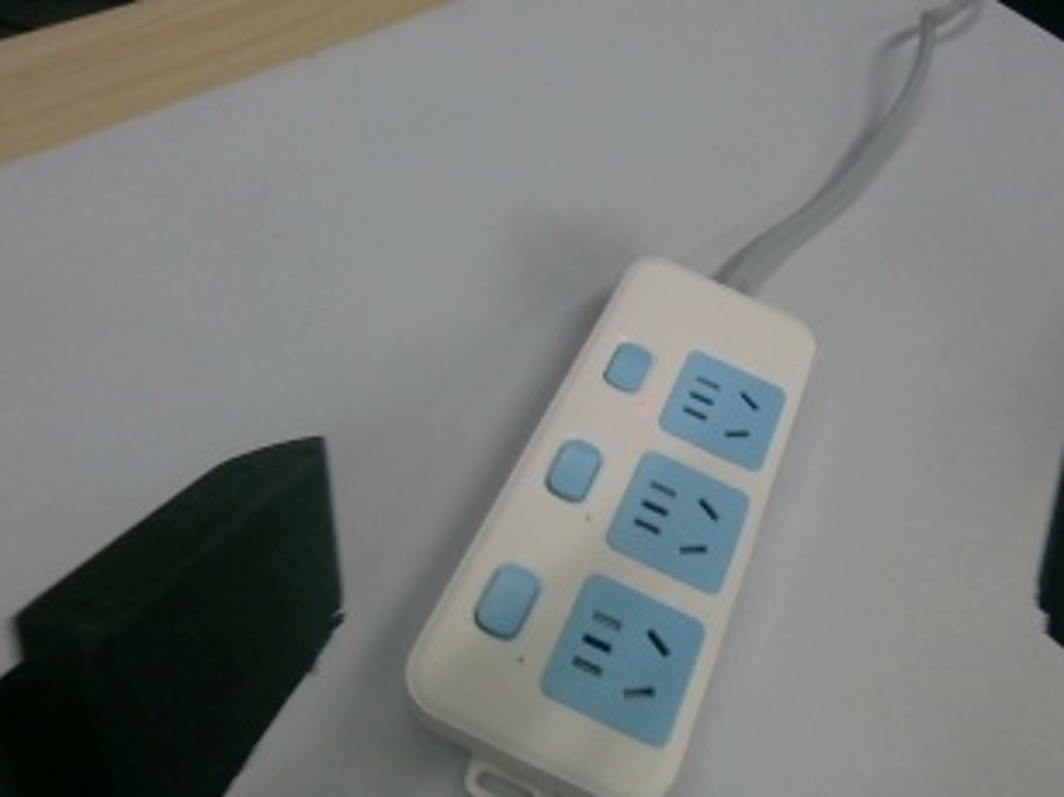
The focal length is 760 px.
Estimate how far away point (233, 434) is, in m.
0.232
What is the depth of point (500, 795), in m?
0.193
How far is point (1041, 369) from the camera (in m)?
0.317
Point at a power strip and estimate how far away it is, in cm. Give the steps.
Location: (566, 649)
Endpoints: (504, 492), (730, 606)
Size in the image = √((730 - 504)² + (606 - 492)²) = 253 px
Actual size ≈ 6.9 cm
Depth = focal length · actual size / size in the image = 760 · 6.9 / 253 = 20.7 cm
